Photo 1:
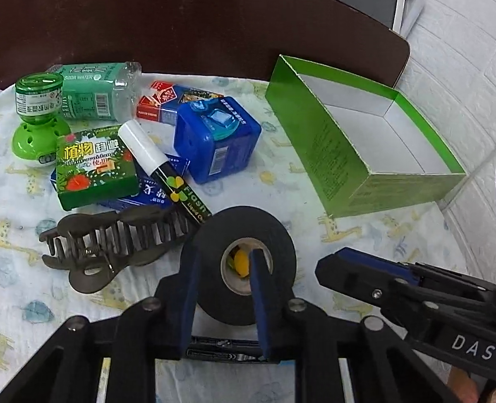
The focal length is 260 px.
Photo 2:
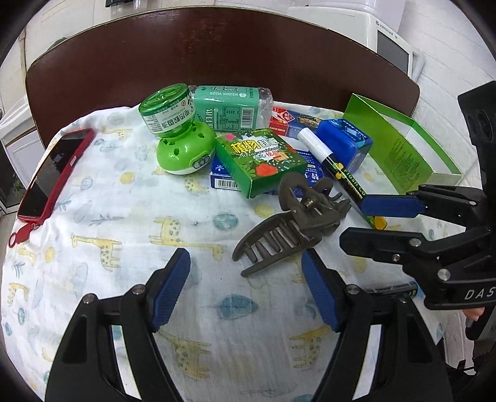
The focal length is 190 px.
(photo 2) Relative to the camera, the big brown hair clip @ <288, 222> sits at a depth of 0.143 m.
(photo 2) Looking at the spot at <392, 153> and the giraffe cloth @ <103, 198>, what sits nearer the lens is the giraffe cloth @ <103, 198>.
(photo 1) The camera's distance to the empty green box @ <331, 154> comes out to 0.230 m.
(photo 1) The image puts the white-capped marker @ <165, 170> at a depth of 0.161 m.
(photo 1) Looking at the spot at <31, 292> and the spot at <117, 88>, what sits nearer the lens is the spot at <31, 292>.
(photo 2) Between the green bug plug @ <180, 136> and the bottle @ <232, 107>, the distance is 0.081 m.
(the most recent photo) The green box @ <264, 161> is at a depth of 0.147 m.
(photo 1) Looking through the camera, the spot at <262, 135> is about 0.287 m away.
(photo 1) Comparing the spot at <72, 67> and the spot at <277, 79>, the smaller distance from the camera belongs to the spot at <72, 67>.
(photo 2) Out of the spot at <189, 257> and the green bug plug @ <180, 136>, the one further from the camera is the green bug plug @ <180, 136>.
